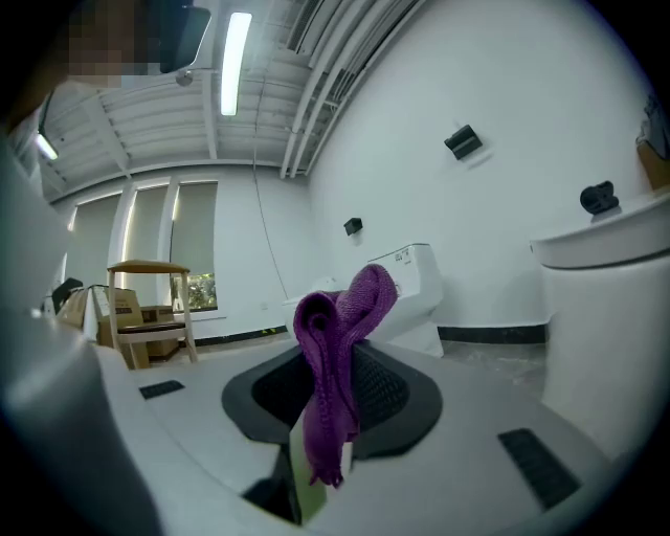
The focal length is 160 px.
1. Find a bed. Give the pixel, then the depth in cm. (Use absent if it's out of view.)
absent
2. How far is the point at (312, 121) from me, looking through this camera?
153 cm
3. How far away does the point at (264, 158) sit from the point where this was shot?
217 cm
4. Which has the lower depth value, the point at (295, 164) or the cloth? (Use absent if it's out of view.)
the cloth
